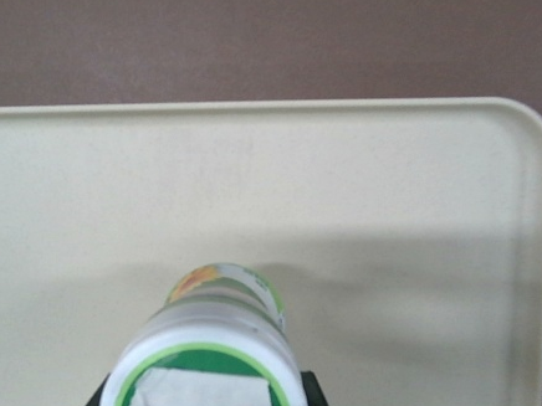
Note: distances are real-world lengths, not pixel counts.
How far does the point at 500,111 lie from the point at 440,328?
11.5 centimetres

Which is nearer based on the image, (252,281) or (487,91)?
(252,281)

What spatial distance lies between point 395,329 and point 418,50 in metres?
0.14

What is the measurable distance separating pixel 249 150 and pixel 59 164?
10.2 centimetres

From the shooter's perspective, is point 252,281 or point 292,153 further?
point 292,153

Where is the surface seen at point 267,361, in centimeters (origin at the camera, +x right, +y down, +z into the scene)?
(-0.1, 4.0, 11.9)

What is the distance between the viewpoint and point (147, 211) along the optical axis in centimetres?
25.3

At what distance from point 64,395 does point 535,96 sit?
11.76 inches

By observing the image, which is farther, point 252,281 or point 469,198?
point 469,198

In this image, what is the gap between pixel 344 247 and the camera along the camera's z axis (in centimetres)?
25.4

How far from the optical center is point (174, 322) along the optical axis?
123 mm

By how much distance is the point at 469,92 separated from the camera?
249 millimetres

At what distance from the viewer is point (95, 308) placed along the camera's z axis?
0.842 ft

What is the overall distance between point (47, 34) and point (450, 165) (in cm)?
22.0

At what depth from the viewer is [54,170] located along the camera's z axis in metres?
0.25

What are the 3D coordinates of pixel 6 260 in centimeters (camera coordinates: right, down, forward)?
(-14.6, 3.2, 25.5)

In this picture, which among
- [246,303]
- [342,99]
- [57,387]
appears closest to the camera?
[246,303]

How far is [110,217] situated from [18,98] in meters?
0.08

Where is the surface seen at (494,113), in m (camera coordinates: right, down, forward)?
(0.111, -0.044, 0.247)

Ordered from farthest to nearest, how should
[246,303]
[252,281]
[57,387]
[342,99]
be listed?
[57,387] > [342,99] > [252,281] > [246,303]

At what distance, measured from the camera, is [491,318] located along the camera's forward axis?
256 millimetres

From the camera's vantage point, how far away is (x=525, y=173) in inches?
9.80

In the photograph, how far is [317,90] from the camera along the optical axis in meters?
0.25
